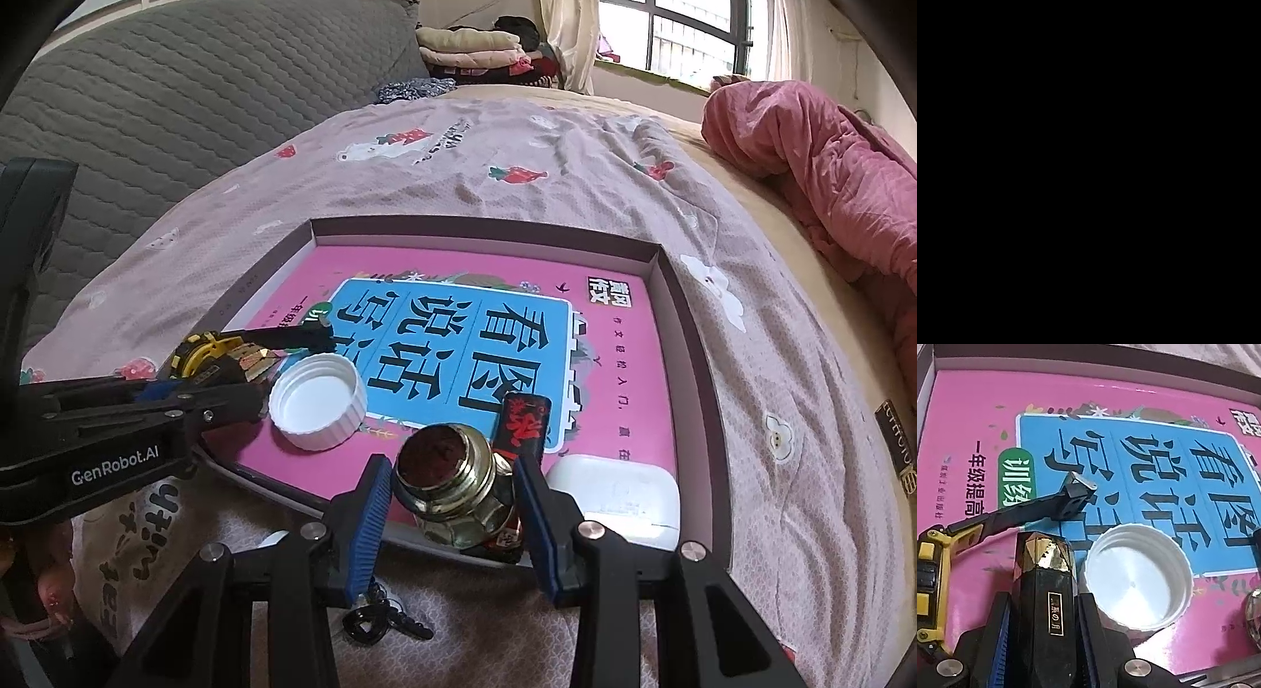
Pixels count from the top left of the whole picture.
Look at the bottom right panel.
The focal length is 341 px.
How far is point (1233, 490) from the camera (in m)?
0.20
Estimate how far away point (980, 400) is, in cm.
21.0
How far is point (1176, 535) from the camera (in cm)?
17.3
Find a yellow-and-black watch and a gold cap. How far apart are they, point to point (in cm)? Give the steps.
Yellow-and-black watch: pixel (924, 583), depth ~ 10.0 cm
Gold cap: pixel (1047, 555), depth ~ 11.9 cm
Difference across the image ~ 3.9 cm
Depth difference = 11.9 - 10.0 = 1.9 cm
Distance = sqrt(difference across the image**2 + depth difference**2) = sqrt(3.9**2 + 1.9**2) = 4.3 cm
